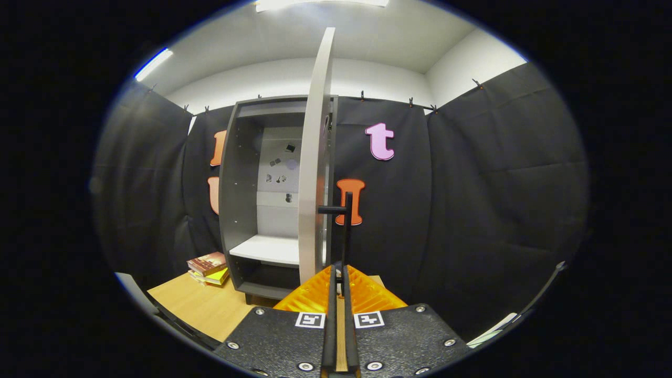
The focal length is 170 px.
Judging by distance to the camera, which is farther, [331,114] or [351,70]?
[351,70]

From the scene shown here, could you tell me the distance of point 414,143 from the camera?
1030mm

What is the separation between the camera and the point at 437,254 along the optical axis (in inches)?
38.06

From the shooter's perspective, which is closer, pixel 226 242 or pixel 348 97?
pixel 226 242

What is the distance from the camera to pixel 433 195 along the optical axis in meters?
1.056

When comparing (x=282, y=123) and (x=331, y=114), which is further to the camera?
(x=282, y=123)

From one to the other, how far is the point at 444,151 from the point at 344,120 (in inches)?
27.87

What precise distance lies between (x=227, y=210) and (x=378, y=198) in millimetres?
806

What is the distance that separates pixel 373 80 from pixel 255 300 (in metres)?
2.014

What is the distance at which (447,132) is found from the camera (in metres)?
0.940

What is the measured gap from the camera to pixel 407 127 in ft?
3.377

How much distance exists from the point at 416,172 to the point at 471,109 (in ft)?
2.075

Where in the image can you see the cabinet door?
(315, 158)

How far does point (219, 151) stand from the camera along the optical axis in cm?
95.5

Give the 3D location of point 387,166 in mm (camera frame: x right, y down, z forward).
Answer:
(289, -207, 1024)

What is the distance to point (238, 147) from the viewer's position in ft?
1.833

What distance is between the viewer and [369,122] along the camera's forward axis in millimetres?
1018

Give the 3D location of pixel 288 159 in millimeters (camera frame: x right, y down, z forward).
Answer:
(-251, -201, 781)
